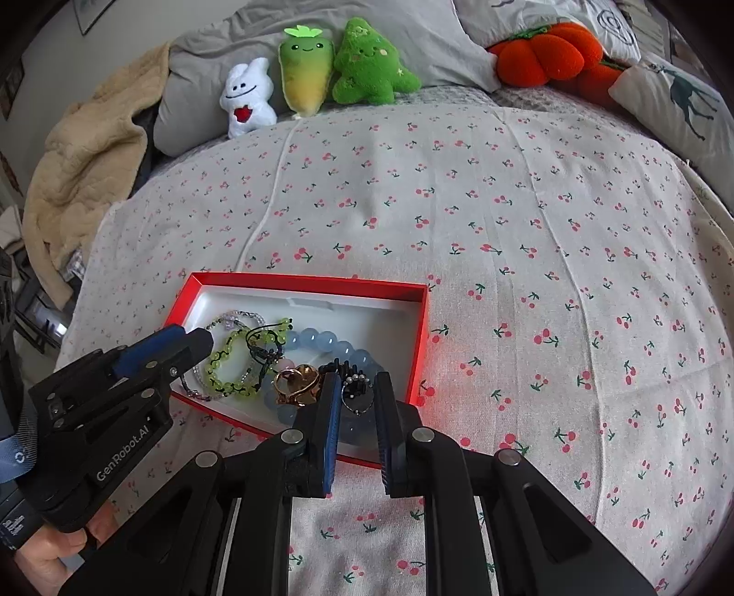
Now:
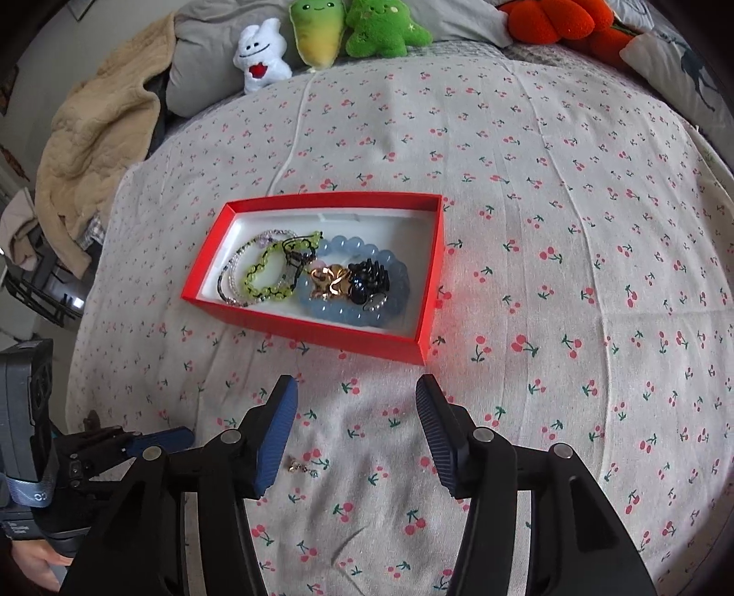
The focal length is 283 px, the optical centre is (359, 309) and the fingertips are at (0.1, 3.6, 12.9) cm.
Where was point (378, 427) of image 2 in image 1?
[353, 531]
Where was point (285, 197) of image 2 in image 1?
[253, 275]
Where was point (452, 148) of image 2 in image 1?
[439, 212]
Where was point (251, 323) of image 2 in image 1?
[215, 416]
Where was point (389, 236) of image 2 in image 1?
[365, 330]
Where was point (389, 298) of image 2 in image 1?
[363, 408]
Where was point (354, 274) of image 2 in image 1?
[324, 378]
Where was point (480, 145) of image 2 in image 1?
[469, 207]
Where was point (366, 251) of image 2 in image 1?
[339, 348]
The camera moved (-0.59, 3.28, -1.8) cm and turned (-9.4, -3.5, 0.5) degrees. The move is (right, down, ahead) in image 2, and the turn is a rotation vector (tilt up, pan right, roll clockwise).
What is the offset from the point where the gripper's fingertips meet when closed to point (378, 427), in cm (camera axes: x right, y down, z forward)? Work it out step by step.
Match in image 1: (353, 531)
Lens distortion: too large to triangulate
Estimated depth ≈ 16.2 cm
Right of the camera ≈ 1.2 cm
Down from the camera ≈ 7.2 cm
From the fingertips = (right, down, depth) - fingertips = (1.2, 7.2, 16.2) - (0.1, 3.6, 12.9) = (1.1, 3.6, 3.3) cm
Is that point where the fingertips would close? no
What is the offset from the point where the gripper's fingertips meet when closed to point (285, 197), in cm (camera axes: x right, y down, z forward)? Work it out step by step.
Match in image 1: (253, 275)
Lens distortion: too large to triangulate
Estimated depth ≈ 19.4 cm
Right of the camera ≈ -5.5 cm
Down from the camera ≈ -8.4 cm
From the fingertips = (right, down, depth) - fingertips = (-5.5, -8.4, 19.4) - (0.1, 3.6, 12.9) = (-5.6, -12.0, 6.5) cm
Is that point where the fingertips would close? no
